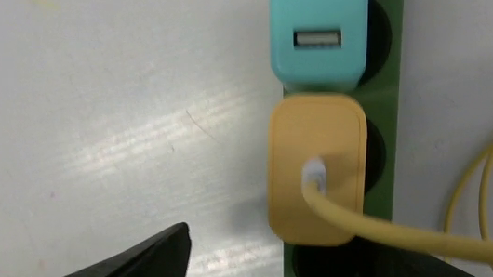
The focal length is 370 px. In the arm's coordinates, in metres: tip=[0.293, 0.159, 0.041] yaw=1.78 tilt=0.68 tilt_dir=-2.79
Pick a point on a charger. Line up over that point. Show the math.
Charger: pixel (318, 3)
Going straight down, the gripper lands at: (290, 211)
Offset right in the image: about 0.018 m
Offset up in the image: about 0.076 m
Image right, in the arm's axes = (cos(yaw), sin(yaw)) = (cos(1.78), sin(1.78)) = (-0.208, 0.978)
Image up, in the arm's axes = (-sin(yaw), cos(yaw)) = (-0.978, -0.208)
Move = offset right * image right + offset up * image up = 0.018 * (-0.208, 0.978) + 0.076 * (-0.978, -0.208) = (-0.078, 0.002) m
Goal = tip + move = (0.293, 0.159) + (-0.078, 0.002) = (0.215, 0.161) m
Length of the move = sqrt((-0.078)^2 + 0.002^2) = 0.078 m
Lined up to begin with (within 0.02 m)? 0.078 >= 0.02, so no
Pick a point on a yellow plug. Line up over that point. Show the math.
Yellow plug: pixel (323, 126)
Going straight down, the gripper lands at: (290, 211)
Offset right in the image: about 0.020 m
Offset up in the image: about 0.044 m
Image right, in the arm's axes = (cos(yaw), sin(yaw)) = (cos(1.78), sin(1.78)) = (-0.208, 0.978)
Image up, in the arm's axes = (-sin(yaw), cos(yaw)) = (-0.978, -0.208)
Move = offset right * image right + offset up * image up = 0.020 * (-0.208, 0.978) + 0.044 * (-0.978, -0.208) = (-0.047, 0.010) m
Goal = tip + move = (0.293, 0.159) + (-0.047, 0.010) = (0.246, 0.169) m
Length of the move = sqrt((-0.047)^2 + 0.010^2) = 0.048 m
Lined up to begin with (within 0.02 m)? 0.048 >= 0.02, so no
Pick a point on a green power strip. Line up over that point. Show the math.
Green power strip: pixel (376, 96)
Going straight down, the gripper lands at: (290, 211)
Offset right in the image: about 0.037 m
Offset up in the image: about 0.054 m
Image right, in the arm's axes = (cos(yaw), sin(yaw)) = (cos(1.78), sin(1.78)) = (-0.208, 0.978)
Image up, in the arm's axes = (-sin(yaw), cos(yaw)) = (-0.978, -0.208)
Move = offset right * image right + offset up * image up = 0.037 * (-0.208, 0.978) + 0.054 * (-0.978, -0.208) = (-0.061, 0.025) m
Goal = tip + move = (0.293, 0.159) + (-0.061, 0.025) = (0.232, 0.184) m
Length of the move = sqrt((-0.061)^2 + 0.025^2) = 0.066 m
Lined up to begin with (within 0.02 m)? 0.066 >= 0.02, so no
